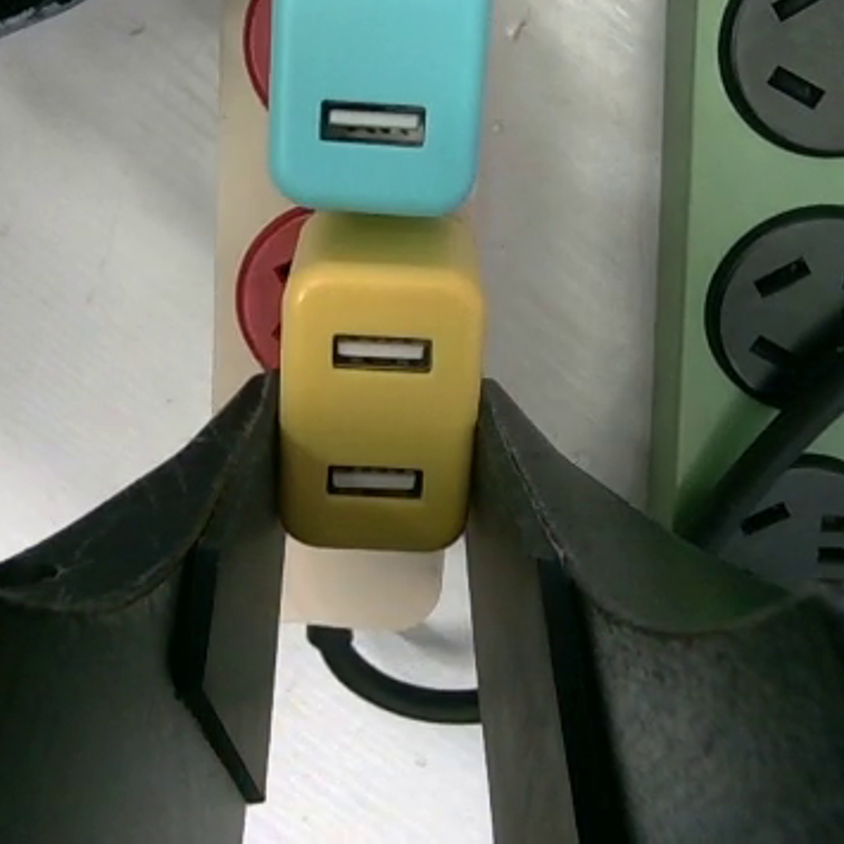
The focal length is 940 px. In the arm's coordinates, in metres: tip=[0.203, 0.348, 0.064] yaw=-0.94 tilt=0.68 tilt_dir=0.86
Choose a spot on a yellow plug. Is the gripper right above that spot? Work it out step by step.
Yellow plug: pixel (383, 291)
Where the gripper would land: (376, 400)
Error right in the image ~ 0.005 m
Error up in the image ~ 0.024 m
Image right, in the arm's axes = (cos(yaw), sin(yaw)) = (cos(-0.94), sin(-0.94)) = (0.590, -0.808)
Image up, in the arm's axes = (-sin(yaw), cos(yaw)) = (0.808, 0.590)
Move = error right * image right + error up * image up = 0.005 * (0.590, -0.808) + 0.024 * (0.808, 0.590) = (0.022, 0.010) m
New position = tip + move = (0.203, 0.348) + (0.022, 0.010) = (0.225, 0.358) m
Length of the move = sqrt(0.022**2 + 0.010**2) = 0.024 m
Lined up (within 0.02 m)? 0.024 >= 0.02, so no
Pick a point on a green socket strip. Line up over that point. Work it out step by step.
Green socket strip: pixel (828, 48)
Where the gripper would land: (376, 400)
Error right in the image ~ 0.068 m
Error up in the image ~ 0.056 m
Image right, in the arm's axes = (cos(yaw), sin(yaw)) = (cos(-0.94), sin(-0.94)) = (0.590, -0.808)
Image up, in the arm's axes = (-sin(yaw), cos(yaw)) = (0.808, 0.590)
Move = error right * image right + error up * image up = 0.068 * (0.590, -0.808) + 0.056 * (0.808, 0.590) = (0.085, -0.022) m
New position = tip + move = (0.203, 0.348) + (0.085, -0.022) = (0.288, 0.326) m
Length of the move = sqrt(0.085**2 + (-0.022)**2) = 0.088 m
Lined up to begin with (within 0.02 m)? 0.088 >= 0.02, so no
